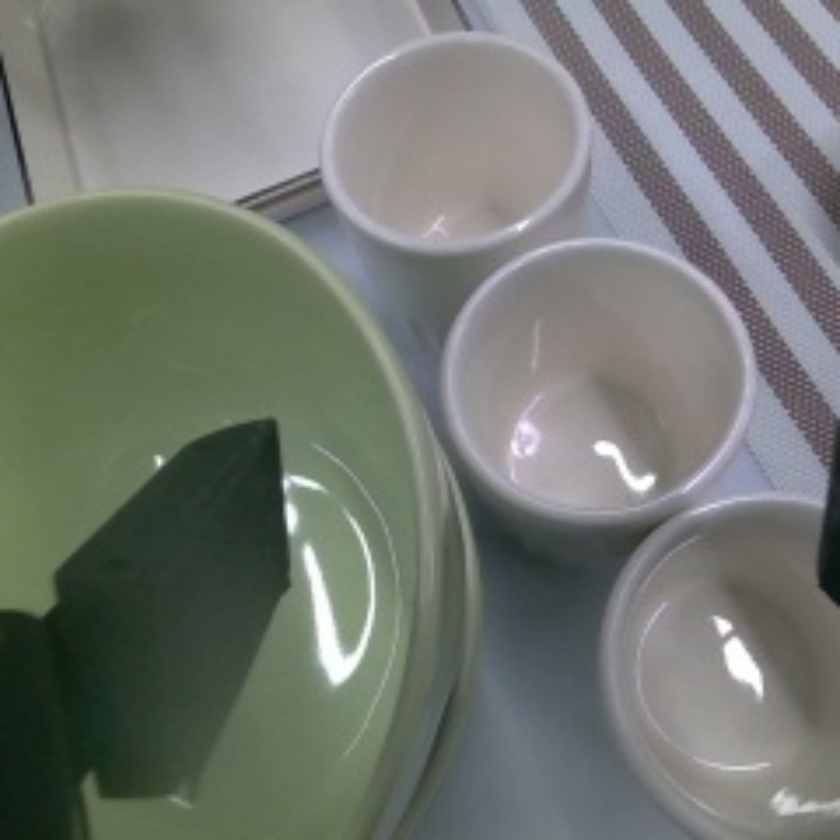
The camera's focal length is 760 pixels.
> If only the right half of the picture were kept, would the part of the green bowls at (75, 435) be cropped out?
yes
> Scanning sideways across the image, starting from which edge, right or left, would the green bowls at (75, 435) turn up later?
right
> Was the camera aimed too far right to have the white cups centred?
no
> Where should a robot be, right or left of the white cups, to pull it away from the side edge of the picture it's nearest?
left
